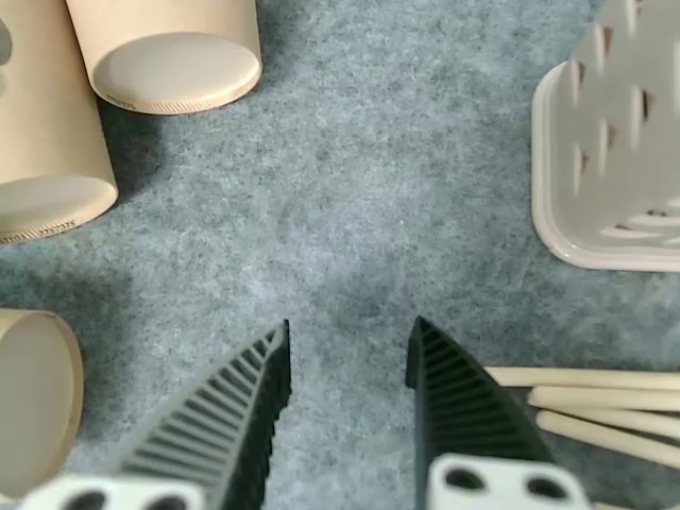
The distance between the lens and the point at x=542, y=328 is 156 mm.
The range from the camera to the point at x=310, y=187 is 160 mm.
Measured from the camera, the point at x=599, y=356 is 153 mm away.
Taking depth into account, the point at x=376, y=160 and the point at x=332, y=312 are 52 mm apart.
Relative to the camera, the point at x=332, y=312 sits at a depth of 160 mm.
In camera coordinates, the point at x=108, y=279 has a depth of 168 mm.
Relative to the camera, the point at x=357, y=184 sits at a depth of 159 mm.
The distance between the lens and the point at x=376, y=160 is 160 mm.
